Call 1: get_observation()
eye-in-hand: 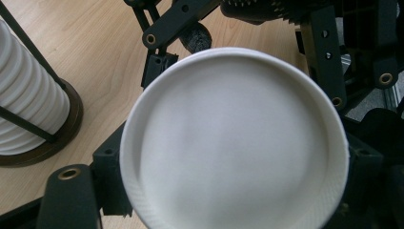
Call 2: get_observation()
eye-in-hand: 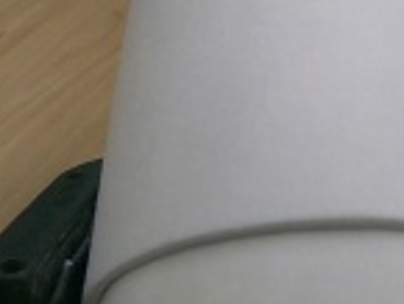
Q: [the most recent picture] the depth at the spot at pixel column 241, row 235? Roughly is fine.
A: around 5 cm
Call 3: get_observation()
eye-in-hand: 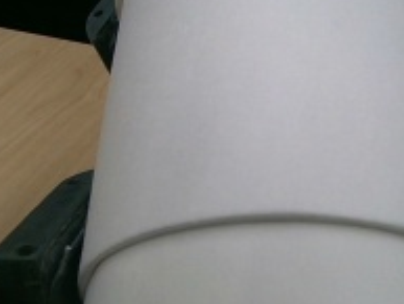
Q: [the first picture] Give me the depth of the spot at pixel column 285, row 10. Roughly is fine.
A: around 9 cm
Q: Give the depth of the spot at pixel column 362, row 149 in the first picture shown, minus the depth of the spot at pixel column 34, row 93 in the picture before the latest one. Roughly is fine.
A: -36 cm
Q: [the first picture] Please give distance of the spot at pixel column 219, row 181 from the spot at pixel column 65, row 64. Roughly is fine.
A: around 28 cm
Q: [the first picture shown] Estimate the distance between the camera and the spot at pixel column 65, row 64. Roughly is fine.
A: around 26 cm
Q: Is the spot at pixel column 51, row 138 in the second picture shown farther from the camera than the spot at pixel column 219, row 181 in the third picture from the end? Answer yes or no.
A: yes
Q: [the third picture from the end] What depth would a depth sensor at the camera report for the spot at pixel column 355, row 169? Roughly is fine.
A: around 7 cm
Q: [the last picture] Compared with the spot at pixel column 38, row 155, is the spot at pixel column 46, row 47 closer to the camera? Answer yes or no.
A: no
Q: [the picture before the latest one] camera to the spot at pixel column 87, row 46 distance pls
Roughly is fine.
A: around 48 cm
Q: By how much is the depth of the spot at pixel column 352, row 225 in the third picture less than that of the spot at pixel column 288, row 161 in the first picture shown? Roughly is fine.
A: 2 cm
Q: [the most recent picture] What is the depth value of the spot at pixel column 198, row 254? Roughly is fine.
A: around 5 cm
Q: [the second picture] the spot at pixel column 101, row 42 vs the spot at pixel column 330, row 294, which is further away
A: the spot at pixel column 101, row 42
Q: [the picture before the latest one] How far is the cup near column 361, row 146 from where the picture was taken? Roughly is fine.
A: around 5 cm
